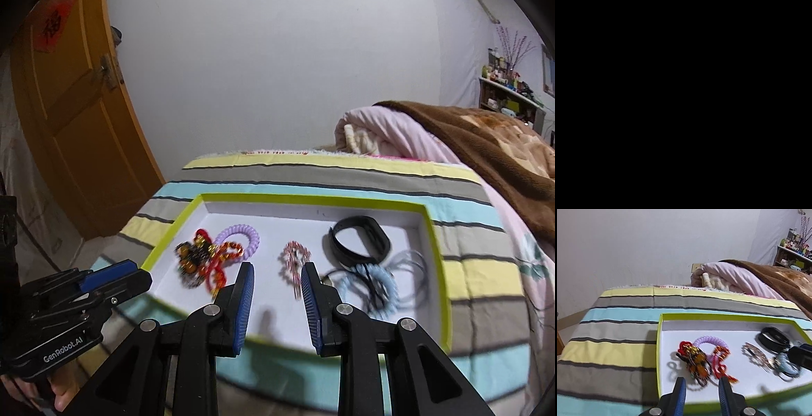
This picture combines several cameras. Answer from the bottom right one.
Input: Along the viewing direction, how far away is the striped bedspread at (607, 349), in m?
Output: roughly 0.213 m
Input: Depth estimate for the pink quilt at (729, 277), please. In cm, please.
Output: roughly 64.0 cm
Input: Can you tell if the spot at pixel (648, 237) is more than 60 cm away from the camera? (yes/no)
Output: yes
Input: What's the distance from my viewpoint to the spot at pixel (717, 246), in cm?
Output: roughly 147.1 cm
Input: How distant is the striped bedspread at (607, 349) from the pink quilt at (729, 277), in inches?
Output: roughly 22.2 in
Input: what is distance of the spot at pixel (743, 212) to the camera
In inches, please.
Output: roughly 53.7 in
